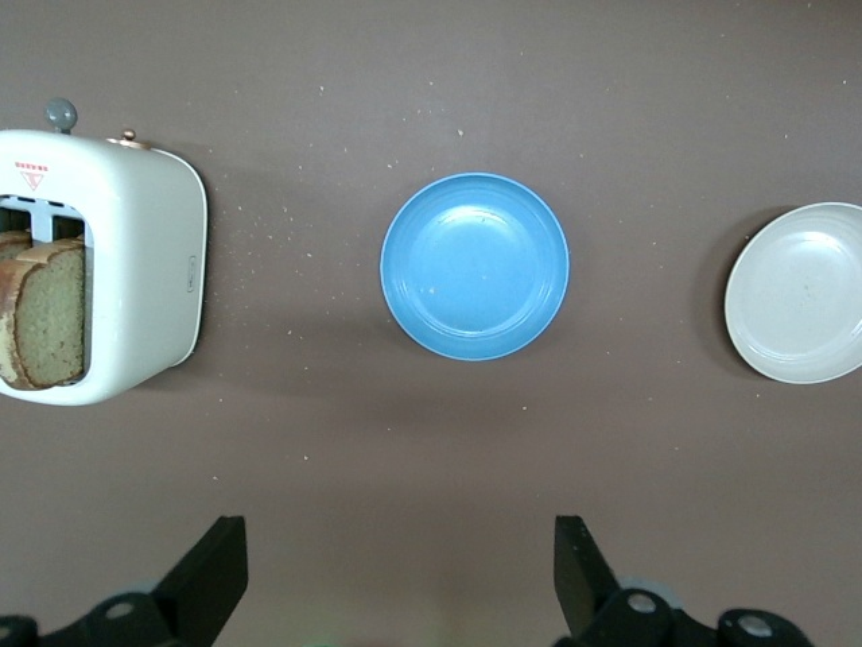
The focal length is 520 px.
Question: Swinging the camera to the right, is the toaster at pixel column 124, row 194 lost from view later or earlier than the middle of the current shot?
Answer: Earlier.

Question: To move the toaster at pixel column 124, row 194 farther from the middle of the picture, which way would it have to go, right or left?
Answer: Left.

